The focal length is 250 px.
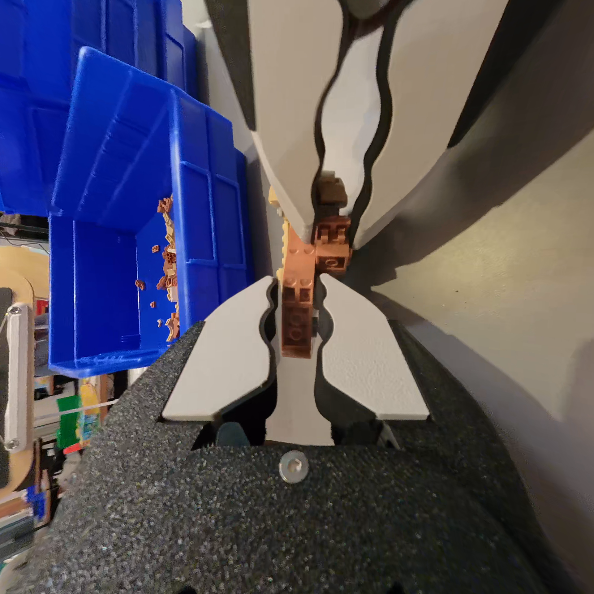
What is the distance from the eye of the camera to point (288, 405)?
212mm

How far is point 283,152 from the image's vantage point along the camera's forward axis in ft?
0.30

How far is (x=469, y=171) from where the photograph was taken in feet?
0.42

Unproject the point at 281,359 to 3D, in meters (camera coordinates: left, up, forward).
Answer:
(0.013, -0.055, 0.218)

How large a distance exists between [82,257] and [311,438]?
0.39 meters

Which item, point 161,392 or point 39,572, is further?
point 161,392

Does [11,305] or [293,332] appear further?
[11,305]

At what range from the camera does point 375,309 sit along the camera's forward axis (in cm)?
10.0

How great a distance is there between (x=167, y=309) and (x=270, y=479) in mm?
317

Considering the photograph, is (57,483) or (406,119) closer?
(406,119)

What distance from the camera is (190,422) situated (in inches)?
2.44

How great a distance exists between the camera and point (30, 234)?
155.6 centimetres

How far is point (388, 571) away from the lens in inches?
1.49

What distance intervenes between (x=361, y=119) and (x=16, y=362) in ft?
1.77

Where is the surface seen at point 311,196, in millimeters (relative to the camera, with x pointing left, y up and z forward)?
(-6, 42, 104)

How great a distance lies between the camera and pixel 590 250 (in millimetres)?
100

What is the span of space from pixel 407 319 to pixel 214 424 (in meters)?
0.12
